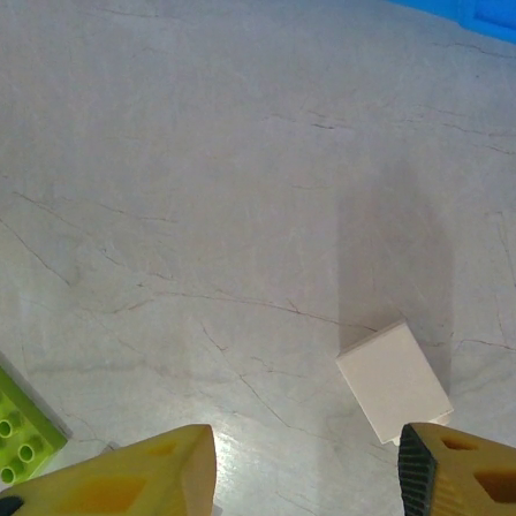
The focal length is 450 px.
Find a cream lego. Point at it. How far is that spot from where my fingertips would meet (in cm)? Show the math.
Where the fingertips would meet: at (308, 448), depth ≈ 9.3 cm
Cream lego: at (394, 394), depth ≈ 17.5 cm
Ahead = object depth − fingertip depth = 17.5 − 9.3 = 8.2 cm
Right of the fingertips ≈ 3.5 cm
Down from the fingertips ≈ 1.0 cm
Total distance = √(ahead² + right² + down²) = √(8.2² + 3.5² + 1.0²) = 9.0 cm
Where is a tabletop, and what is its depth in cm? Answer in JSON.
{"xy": [168, 138], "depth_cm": 20.7}
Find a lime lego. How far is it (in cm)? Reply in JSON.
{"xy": [1, 418], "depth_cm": 21.9}
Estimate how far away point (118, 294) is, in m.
0.215
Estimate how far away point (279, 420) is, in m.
0.201
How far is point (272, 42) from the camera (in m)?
0.196
